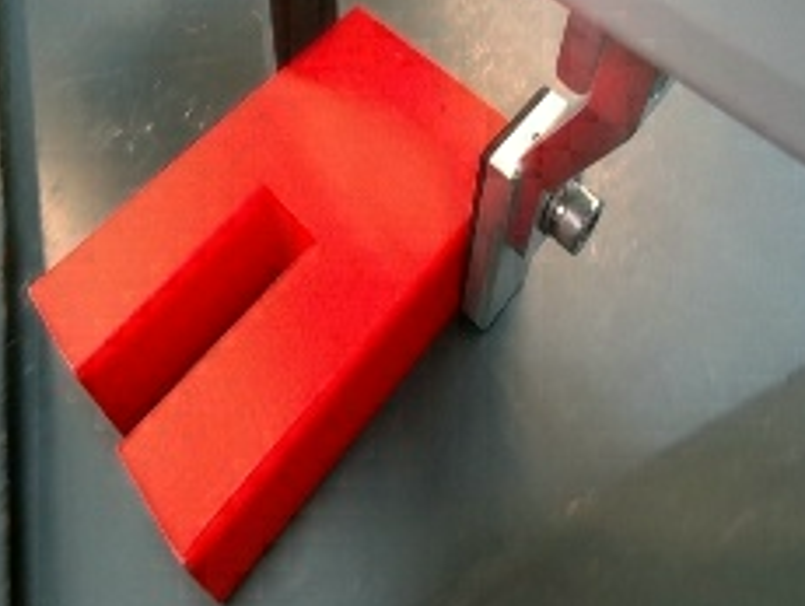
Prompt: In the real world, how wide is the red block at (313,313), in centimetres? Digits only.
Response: 7.2

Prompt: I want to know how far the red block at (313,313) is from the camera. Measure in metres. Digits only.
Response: 0.120

